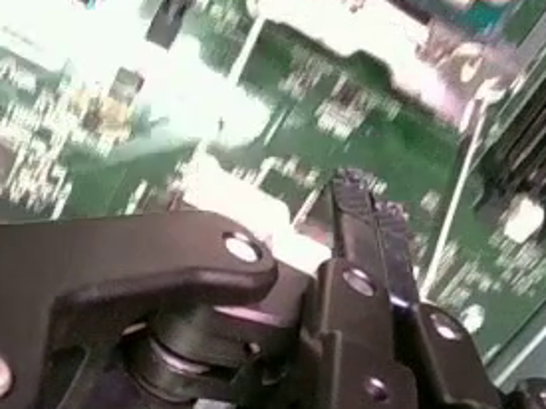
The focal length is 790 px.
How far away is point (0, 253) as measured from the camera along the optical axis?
88 mm

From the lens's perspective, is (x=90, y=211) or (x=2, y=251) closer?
(x=2, y=251)

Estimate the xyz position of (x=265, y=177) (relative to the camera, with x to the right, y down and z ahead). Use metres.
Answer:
(-0.002, -0.007, 0.221)

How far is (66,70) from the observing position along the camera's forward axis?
208 mm

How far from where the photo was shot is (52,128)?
0.215 m

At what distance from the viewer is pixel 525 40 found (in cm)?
20.1

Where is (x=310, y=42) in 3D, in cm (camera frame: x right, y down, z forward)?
(1.0, -4.0, 20.4)

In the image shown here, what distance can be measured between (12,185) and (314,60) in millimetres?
90

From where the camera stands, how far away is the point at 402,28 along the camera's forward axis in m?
0.197

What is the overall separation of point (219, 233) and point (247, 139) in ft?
0.340

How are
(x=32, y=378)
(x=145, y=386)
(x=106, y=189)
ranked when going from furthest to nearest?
1. (x=106, y=189)
2. (x=145, y=386)
3. (x=32, y=378)

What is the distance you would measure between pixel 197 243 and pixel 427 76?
0.354 ft

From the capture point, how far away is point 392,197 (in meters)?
0.224

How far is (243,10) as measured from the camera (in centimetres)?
20.1

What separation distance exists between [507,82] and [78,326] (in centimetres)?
14.8

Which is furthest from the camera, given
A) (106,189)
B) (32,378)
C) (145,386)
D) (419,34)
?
(106,189)

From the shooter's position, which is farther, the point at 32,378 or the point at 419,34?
the point at 419,34

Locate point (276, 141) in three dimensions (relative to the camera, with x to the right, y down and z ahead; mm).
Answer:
(1, -17, 217)

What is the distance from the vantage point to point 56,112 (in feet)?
0.700

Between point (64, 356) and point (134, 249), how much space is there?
0.016 meters

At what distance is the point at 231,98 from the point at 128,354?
0.374 ft

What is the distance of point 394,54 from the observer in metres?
0.195

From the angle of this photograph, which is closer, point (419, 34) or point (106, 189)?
point (419, 34)
